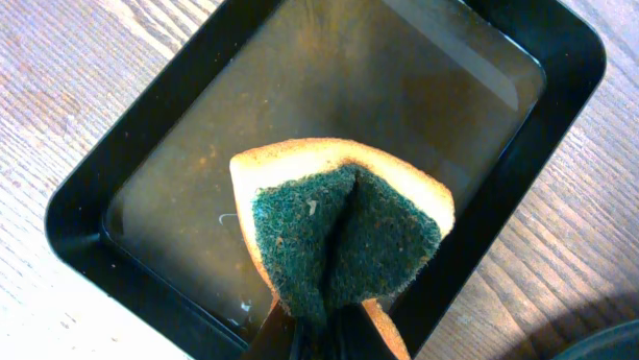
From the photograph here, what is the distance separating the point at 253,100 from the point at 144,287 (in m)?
0.12

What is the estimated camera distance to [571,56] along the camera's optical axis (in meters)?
0.20

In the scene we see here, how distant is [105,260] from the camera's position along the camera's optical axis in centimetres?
17.6

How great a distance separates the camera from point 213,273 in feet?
0.65

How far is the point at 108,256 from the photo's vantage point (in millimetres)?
180

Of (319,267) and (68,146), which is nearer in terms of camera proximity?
(319,267)

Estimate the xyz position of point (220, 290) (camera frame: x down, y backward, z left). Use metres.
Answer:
(0.065, -0.197, 0.058)

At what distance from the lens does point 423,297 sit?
192 mm

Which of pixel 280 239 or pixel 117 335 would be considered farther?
pixel 117 335

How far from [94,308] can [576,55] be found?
321mm

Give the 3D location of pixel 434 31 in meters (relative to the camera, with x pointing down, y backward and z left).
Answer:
(-0.098, -0.223, -0.076)

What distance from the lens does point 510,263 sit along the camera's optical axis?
21.9 centimetres

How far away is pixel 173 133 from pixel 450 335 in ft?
0.69

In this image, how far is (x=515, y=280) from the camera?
8.61 inches

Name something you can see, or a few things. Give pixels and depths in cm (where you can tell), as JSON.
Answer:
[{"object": "sponge", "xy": [340, 237]}, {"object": "rectangular tray", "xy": [85, 221], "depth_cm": 17.8}]

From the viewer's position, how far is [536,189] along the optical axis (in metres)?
0.23

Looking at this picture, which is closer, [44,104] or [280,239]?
[280,239]

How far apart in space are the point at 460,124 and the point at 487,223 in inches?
2.67
